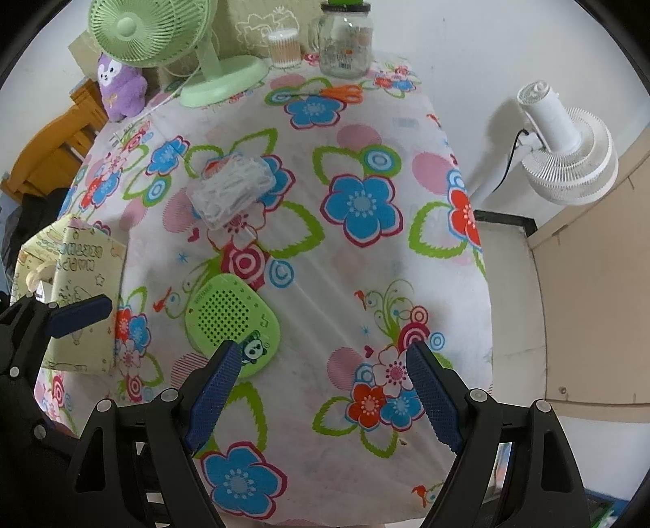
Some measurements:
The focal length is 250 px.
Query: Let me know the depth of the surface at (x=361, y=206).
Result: 23.7cm.
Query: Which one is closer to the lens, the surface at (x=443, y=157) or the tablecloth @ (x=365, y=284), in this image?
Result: The tablecloth @ (x=365, y=284).
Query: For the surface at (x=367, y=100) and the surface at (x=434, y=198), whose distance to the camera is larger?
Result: The surface at (x=367, y=100).
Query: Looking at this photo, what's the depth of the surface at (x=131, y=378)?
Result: 19.6cm.
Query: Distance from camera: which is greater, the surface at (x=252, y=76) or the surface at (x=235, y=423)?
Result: The surface at (x=252, y=76).
